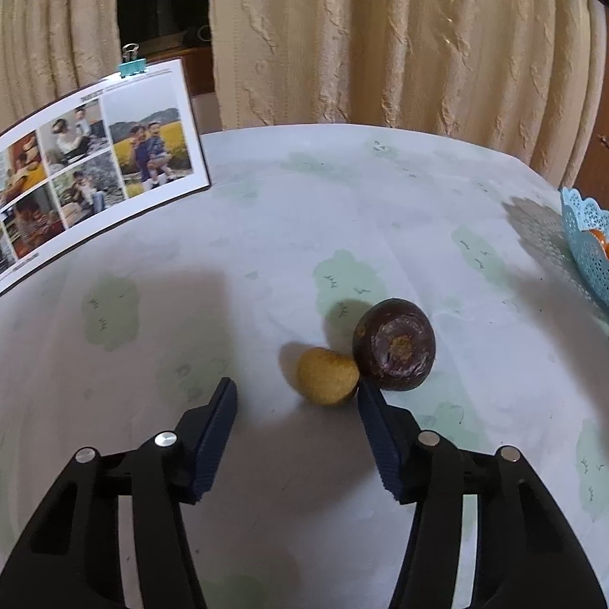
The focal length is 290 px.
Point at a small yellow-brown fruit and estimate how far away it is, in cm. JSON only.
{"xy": [327, 382], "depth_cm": 11.4}
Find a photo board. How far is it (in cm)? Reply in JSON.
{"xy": [66, 188], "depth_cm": 18.0}
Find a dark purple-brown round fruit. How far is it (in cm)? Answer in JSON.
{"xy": [394, 350], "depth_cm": 12.1}
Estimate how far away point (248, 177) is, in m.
0.268
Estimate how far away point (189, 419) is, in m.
0.087
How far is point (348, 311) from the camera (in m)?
0.161
